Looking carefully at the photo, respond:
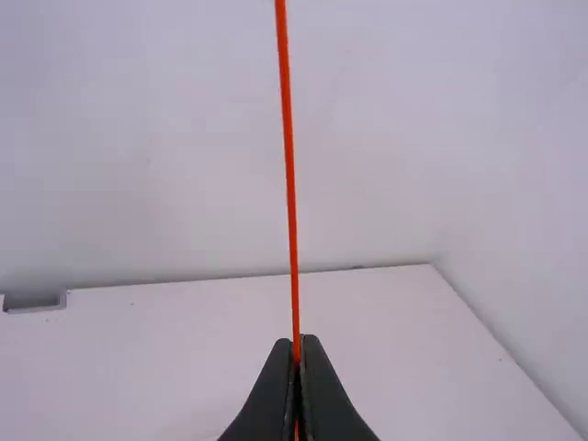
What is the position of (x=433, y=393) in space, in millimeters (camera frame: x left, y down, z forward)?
(-223, 273, 578)

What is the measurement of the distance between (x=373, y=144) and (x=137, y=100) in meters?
0.349

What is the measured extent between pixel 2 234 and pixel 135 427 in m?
0.270

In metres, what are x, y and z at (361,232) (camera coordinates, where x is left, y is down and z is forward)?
(-0.132, 0.016, 0.718)

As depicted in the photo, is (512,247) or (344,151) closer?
(344,151)

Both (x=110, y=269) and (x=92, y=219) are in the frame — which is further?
(x=110, y=269)

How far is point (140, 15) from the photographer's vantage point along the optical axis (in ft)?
1.101

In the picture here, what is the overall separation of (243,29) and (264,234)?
313 mm

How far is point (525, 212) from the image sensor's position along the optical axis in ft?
2.372

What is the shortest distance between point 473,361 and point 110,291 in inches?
25.40

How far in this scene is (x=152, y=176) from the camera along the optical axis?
1.474ft

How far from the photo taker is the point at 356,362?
1.872 feet

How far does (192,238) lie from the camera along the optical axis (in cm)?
54.1

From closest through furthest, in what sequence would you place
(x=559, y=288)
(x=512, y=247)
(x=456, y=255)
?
(x=559, y=288) < (x=512, y=247) < (x=456, y=255)

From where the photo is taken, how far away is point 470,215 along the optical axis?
823 mm

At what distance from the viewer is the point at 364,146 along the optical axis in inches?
22.34

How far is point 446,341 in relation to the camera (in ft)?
2.271
